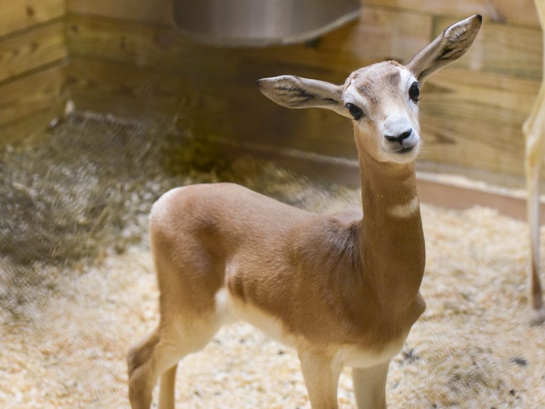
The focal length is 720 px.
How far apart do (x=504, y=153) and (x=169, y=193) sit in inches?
69.3

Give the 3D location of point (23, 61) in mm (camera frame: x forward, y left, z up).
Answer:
(3213, 1103, 632)

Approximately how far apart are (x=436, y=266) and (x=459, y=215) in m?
0.45

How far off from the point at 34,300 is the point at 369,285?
1166 millimetres

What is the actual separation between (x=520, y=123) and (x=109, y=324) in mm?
1789

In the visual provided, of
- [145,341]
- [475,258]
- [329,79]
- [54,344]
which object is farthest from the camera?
[329,79]

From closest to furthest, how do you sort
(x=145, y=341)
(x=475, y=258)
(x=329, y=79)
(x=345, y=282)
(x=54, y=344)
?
(x=345, y=282)
(x=145, y=341)
(x=54, y=344)
(x=475, y=258)
(x=329, y=79)

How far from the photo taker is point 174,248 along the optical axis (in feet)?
5.43

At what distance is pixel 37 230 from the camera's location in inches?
96.7

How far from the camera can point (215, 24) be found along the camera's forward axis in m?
2.49

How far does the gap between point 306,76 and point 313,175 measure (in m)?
0.44

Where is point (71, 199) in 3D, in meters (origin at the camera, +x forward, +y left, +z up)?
(2.76, 0.76, 0.02)

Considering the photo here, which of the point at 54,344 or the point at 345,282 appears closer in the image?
the point at 345,282

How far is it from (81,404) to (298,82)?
1.15 meters

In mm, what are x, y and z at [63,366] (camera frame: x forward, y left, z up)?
(2132, 615, -474)

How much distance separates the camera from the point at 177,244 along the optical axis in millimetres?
1653

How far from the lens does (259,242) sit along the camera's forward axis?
159 centimetres

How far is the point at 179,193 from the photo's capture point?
1.73 meters

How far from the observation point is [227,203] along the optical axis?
166 centimetres

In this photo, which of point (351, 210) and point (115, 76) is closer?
point (351, 210)

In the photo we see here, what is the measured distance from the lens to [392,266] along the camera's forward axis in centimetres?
144

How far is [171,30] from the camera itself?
10.6 feet

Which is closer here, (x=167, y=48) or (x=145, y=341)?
(x=145, y=341)
